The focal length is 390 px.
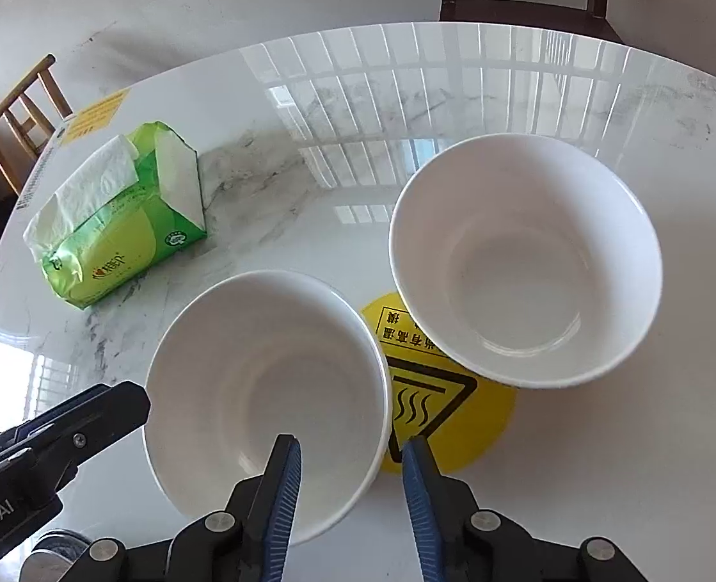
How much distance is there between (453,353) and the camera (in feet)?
0.437

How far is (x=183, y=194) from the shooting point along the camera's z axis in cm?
25.2

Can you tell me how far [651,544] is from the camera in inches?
5.06

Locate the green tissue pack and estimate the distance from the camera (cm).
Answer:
[121,232], 22.4 cm

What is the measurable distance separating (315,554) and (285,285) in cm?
13.8

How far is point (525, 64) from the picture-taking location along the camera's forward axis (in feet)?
0.866

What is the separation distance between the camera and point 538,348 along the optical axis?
7.21 inches

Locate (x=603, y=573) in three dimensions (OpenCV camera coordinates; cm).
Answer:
(4.9, 5.3, 5.1)

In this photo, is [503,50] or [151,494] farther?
[503,50]

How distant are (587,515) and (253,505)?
6.47 inches

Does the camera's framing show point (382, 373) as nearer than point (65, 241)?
Yes

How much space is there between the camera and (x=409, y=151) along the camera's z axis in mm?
251

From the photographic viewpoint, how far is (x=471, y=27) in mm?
296

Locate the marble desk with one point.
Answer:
[704, 424]

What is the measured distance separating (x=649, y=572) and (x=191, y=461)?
0.244 metres

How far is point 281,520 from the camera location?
0.082 meters

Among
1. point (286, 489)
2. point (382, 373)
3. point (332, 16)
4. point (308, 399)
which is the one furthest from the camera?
point (332, 16)

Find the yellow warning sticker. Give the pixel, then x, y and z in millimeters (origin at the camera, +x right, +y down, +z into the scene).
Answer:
(448, 411), at (45, 58, 185)

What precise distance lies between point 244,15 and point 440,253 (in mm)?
976

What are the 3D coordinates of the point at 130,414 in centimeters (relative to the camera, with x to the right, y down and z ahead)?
(-8.9, 4.5, 13.0)
